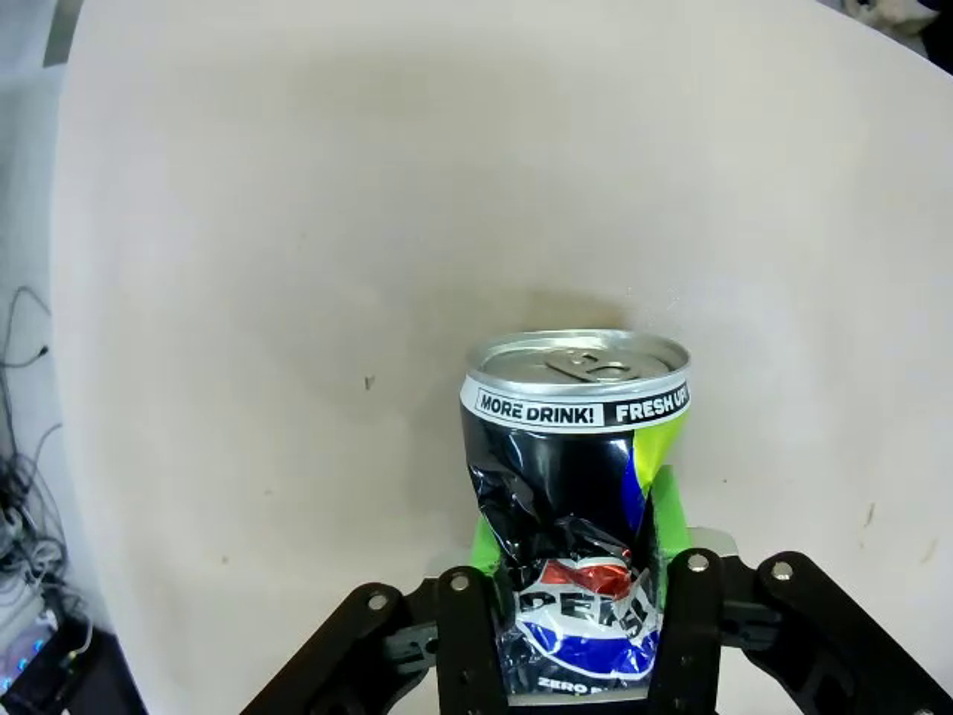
**I'd like to know the width of the can near x=574, y=413. Use inches. Round it.**
2

**What's the z-distance of the can near x=574, y=413 from the camera, in inches? Round it.**
4

